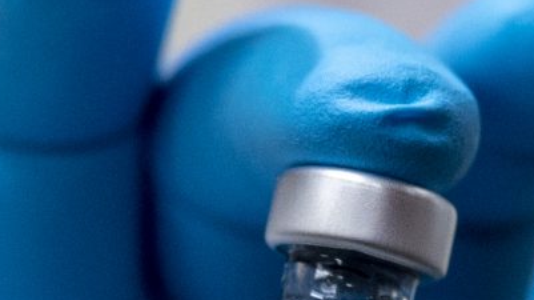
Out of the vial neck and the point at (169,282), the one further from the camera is the point at (169,282).
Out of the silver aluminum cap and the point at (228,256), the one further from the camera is the point at (228,256).
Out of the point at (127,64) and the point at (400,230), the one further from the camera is the point at (127,64).
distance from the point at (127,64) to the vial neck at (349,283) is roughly thirty-four millimetres
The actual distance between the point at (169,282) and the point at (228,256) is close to eleven millimetres.
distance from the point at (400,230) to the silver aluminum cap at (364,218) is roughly three millimetres
